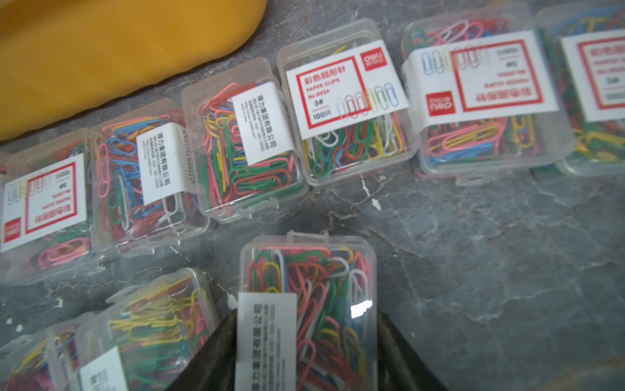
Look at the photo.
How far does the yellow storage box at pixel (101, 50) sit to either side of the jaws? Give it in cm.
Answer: Left 10.4 centimeters
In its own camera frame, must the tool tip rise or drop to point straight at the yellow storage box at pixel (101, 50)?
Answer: Up
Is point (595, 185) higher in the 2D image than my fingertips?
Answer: Yes
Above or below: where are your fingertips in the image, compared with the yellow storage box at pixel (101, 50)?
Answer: Below
